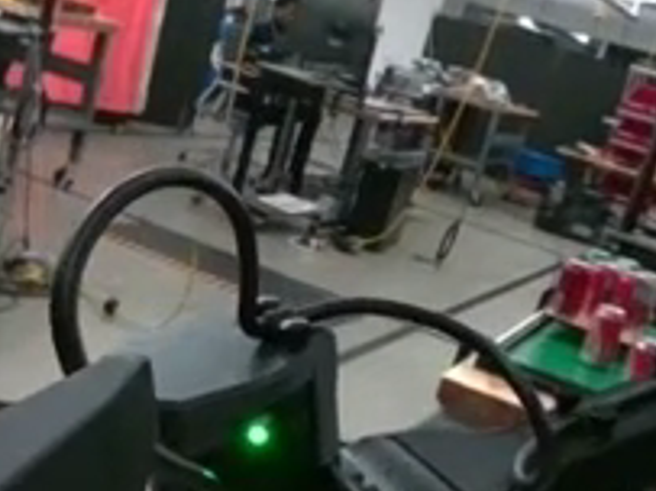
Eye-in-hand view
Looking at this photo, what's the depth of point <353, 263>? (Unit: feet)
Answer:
17.8
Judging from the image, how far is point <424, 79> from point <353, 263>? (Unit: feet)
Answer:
3.7
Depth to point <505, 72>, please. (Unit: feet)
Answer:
18.4
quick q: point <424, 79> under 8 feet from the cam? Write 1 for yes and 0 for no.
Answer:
0
